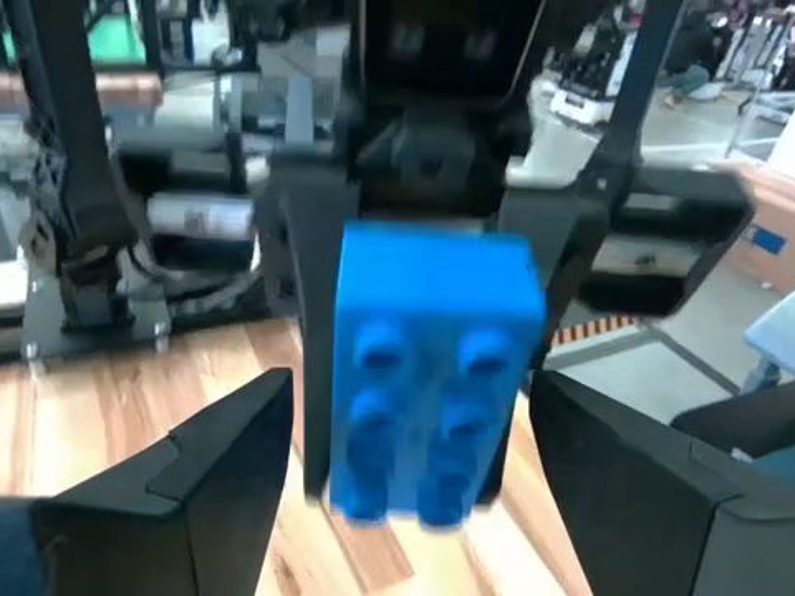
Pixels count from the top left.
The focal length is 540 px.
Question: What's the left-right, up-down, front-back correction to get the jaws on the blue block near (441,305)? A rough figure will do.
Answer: 1 mm right, 26 mm up, 17 mm back

